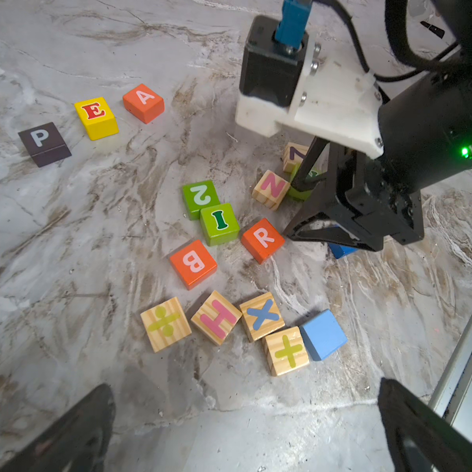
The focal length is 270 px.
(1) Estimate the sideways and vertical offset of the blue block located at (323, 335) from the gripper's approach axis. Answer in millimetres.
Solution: right by 62 millimeters / down by 75 millimeters
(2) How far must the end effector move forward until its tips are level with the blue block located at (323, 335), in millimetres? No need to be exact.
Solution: about 104 millimeters
